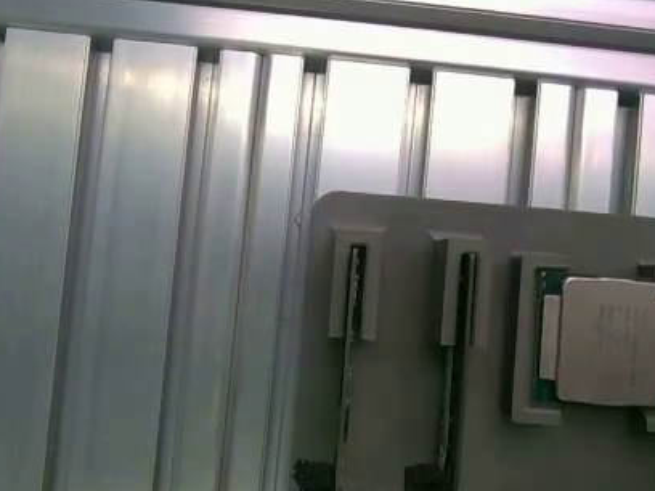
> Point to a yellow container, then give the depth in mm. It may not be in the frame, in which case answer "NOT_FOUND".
NOT_FOUND
> dist the point at [281, 357] to the point at [113, 220]? Tell me briefly.
Straight line: 79 mm.
> If I'm looking through this camera, how far away is the point at [169, 23]? Answer in a sentence.
The point at [169, 23] sits about 235 mm away.
> Give a pixel on the square silver CPU, and its distance along the optical axis in mm. It may not be in the frame, in which case answer "NOT_FOUND".
[607, 340], 212 mm
> Where in the image can you see any ram? It may not be in the frame, in which case answer "NOT_FOUND".
[350, 384]
